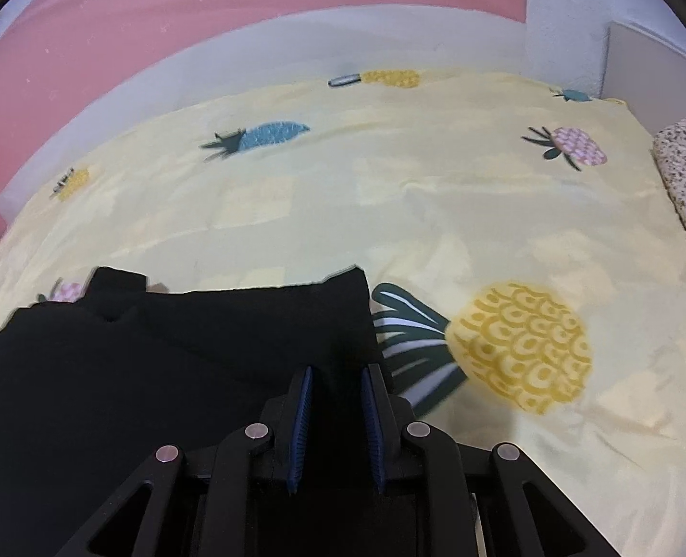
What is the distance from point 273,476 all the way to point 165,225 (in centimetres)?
32.3

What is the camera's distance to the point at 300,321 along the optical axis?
0.523 feet

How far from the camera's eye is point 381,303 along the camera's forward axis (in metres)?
0.193

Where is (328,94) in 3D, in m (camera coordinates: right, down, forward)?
(-0.024, -0.332, 0.458)

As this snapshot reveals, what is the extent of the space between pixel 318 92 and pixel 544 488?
58.6 centimetres

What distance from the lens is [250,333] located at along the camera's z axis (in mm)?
156

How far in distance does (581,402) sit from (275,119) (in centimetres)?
50.8

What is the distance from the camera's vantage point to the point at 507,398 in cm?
14.2

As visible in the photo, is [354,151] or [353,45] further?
[353,45]

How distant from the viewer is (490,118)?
0.387m

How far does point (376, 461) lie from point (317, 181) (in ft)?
0.918

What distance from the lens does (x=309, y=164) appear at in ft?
1.058

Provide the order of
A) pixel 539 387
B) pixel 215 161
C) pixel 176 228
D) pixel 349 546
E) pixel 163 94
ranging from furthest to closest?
pixel 163 94
pixel 215 161
pixel 176 228
pixel 539 387
pixel 349 546

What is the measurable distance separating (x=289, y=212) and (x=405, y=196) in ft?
0.360

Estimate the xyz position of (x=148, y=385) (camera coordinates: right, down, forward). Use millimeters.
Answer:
(-110, 59, 133)

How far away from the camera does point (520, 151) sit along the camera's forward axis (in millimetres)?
331

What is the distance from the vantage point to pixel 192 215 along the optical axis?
296mm

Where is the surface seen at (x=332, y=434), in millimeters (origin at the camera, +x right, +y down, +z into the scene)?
(-4, 65, 111)

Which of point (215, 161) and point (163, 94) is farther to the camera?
point (163, 94)

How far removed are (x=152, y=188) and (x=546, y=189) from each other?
20.46 inches

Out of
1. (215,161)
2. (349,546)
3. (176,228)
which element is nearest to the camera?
(349,546)

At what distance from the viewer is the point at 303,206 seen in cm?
27.5

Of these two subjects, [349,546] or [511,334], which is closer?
[349,546]
